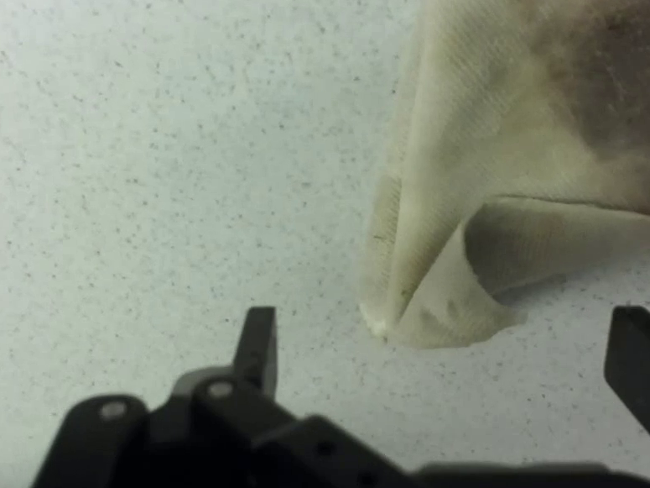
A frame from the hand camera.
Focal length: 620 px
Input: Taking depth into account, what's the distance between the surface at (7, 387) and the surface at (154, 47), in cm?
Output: Around 21.9 cm.
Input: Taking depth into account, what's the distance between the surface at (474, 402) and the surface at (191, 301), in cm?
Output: Around 14.0 cm.
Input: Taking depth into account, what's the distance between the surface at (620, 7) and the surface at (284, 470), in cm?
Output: Around 15.8 cm.
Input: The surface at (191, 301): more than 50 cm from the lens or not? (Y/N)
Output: N.
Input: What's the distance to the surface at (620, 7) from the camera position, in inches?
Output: Around 6.9 in.
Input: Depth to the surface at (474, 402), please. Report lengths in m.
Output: Around 0.287 m.
